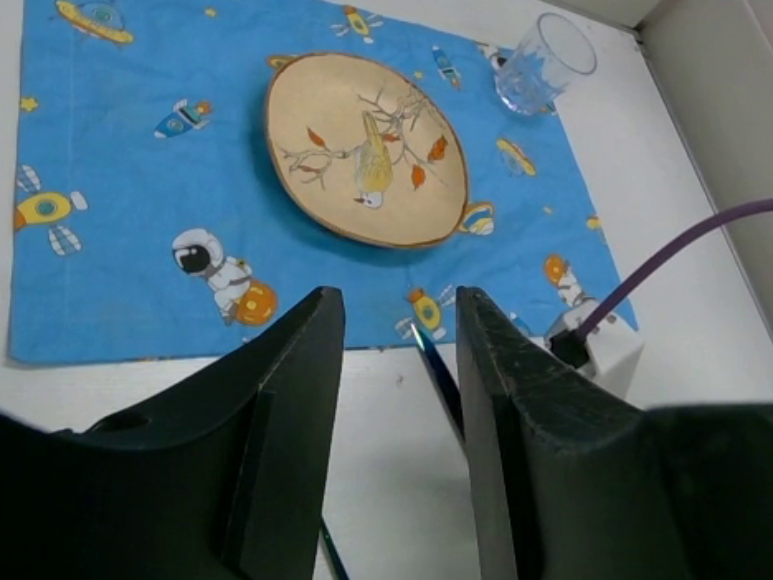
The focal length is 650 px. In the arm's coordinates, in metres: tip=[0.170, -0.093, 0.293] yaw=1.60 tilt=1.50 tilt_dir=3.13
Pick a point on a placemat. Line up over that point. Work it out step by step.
Placemat: at (154, 53)
Spot straight below the gripper: (145, 510)
Offset right in the image ≈ -0.070 m
Offset up in the image ≈ 0.326 m
Image right, in the arm's axes = (cos(yaw), sin(yaw)) = (cos(1.60), sin(1.60)) = (-0.029, 1.000)
Image up, in the arm's axes = (-sin(yaw), cos(yaw)) = (-1.000, -0.029)
Move = offset right × image right + offset up × image up = -0.070 × (-0.029, 1.000) + 0.326 × (-1.000, -0.029) = (-0.324, -0.079) m
New position = tip + move = (0.170, -0.093) + (-0.324, -0.079) = (-0.154, -0.172) m
Distance to move = √((-0.324)² + (-0.079)²) = 0.333 m
Lined up before the move (within 0.02 m)? 0.333 ≥ 0.02, so no
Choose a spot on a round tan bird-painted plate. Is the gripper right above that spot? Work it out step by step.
Round tan bird-painted plate: at (367, 156)
Spot straight below the gripper: (145, 510)
Offset right in the image ≈ 0.118 m
Offset up in the image ≈ 0.300 m
Image right, in the arm's axes = (cos(yaw), sin(yaw)) = (cos(1.60), sin(1.60)) = (-0.029, 1.000)
Image up, in the arm's axes = (-sin(yaw), cos(yaw)) = (-1.000, -0.029)
Move = offset right × image right + offset up × image up = 0.118 × (-0.029, 1.000) + 0.300 × (-1.000, -0.029) = (-0.303, 0.109) m
New position = tip + move = (0.170, -0.093) + (-0.303, 0.109) = (-0.133, 0.016) m
Distance to move = √((-0.303)² + 0.109²) = 0.322 m
Lined up (within 0.02 m)? 0.322 ≥ 0.02, so no
